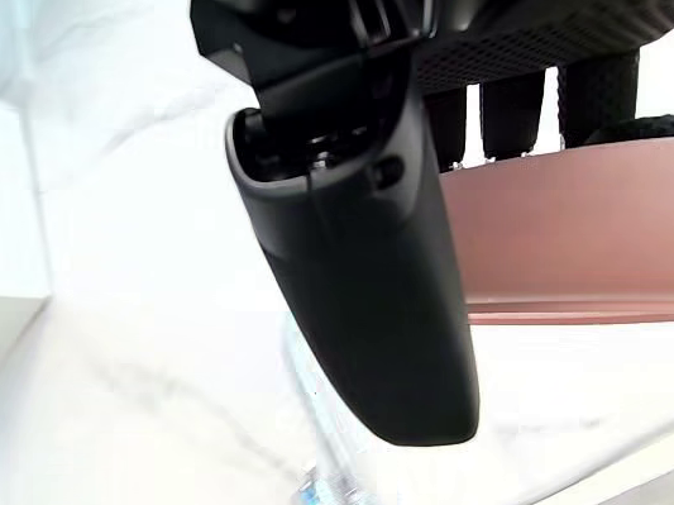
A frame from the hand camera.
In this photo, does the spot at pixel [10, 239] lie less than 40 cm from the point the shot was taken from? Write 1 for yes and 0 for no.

0

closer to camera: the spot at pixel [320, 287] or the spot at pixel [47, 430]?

spot at pixel [320, 287]

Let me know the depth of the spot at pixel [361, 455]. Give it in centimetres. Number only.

38.4

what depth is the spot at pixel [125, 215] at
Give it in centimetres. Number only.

55.4

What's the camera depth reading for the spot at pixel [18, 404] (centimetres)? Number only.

51.3

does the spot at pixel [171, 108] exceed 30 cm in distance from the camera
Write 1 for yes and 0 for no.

1

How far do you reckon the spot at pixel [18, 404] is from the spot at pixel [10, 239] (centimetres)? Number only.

25.3

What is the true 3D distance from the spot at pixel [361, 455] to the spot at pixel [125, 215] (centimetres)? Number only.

45.7

